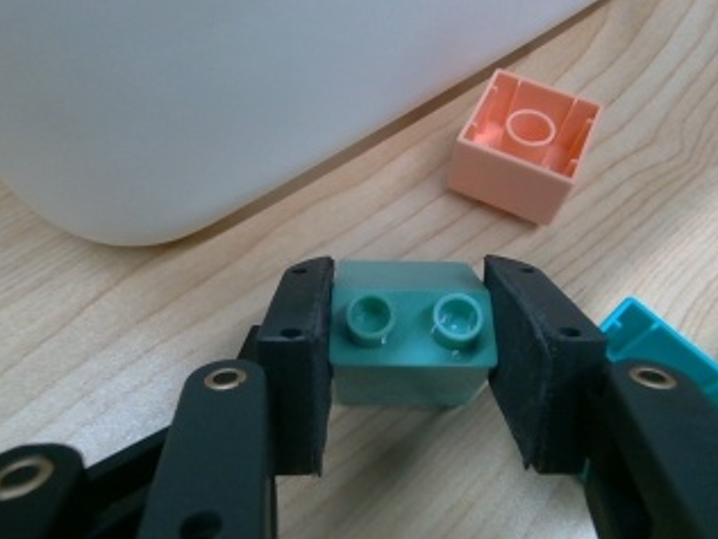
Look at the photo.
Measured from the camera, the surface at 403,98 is 14.3 centimetres away.
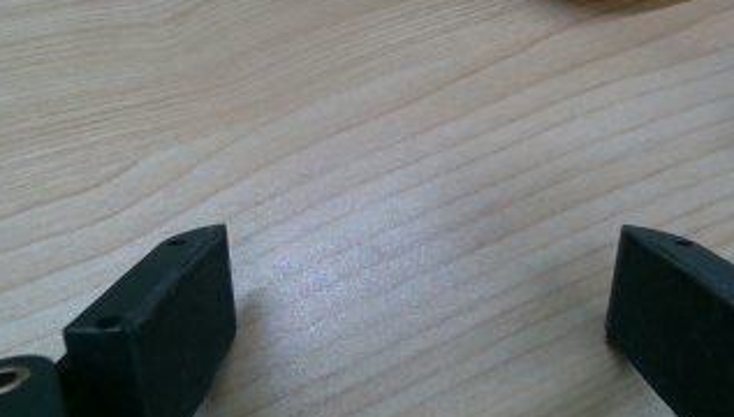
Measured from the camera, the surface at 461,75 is 13.8 centimetres away.
